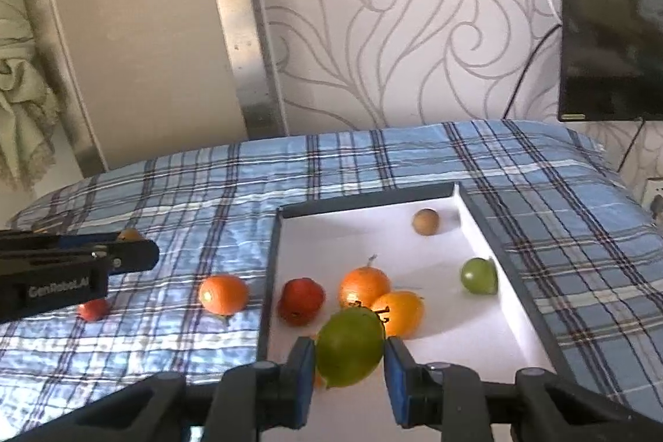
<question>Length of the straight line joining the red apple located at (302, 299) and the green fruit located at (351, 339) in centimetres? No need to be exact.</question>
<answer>~17 cm.</answer>
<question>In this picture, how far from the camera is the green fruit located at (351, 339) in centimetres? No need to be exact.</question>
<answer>~14 cm.</answer>
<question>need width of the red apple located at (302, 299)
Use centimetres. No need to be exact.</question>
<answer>~3 cm.</answer>
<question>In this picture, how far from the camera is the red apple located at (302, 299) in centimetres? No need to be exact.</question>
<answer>~31 cm.</answer>
